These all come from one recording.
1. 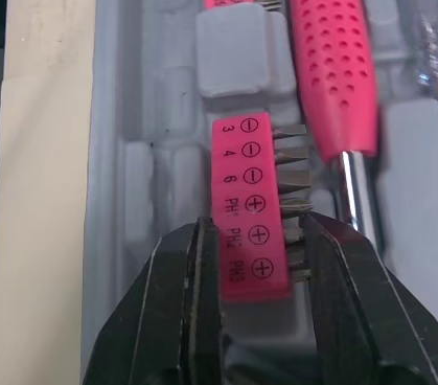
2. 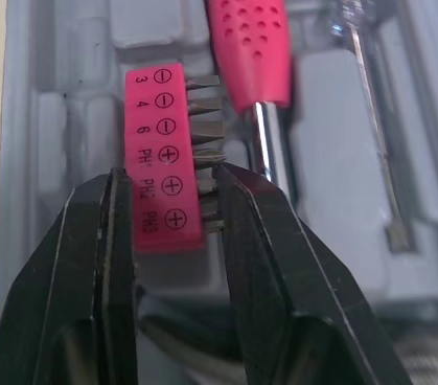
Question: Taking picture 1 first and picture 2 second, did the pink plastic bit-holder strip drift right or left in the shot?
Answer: left

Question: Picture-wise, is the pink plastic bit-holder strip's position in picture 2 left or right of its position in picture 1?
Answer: left

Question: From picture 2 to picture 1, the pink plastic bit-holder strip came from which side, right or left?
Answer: left

